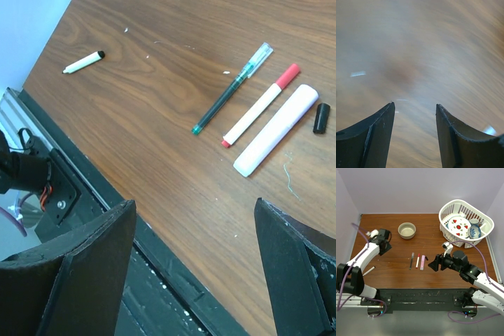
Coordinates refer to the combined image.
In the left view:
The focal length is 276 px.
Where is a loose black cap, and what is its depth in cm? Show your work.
Pixel: (323, 117)
Edges: (319, 134), (324, 103)
Apparent span = sqrt((324 - 319)**2 + (134 - 103)**2) = 31 px
Actual span ~ 3.3 cm
Depth = focal length * actual span / apparent span = 276 * 3.3 / 31 = 29.4 cm
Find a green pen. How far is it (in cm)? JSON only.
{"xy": [232, 87], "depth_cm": 34.7}
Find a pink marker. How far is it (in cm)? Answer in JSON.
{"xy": [259, 106], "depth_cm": 32.1}
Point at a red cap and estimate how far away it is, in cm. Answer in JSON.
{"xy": [288, 76], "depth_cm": 31.1}
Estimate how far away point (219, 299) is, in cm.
30.9
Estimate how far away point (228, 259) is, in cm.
31.3
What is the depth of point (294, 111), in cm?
29.1
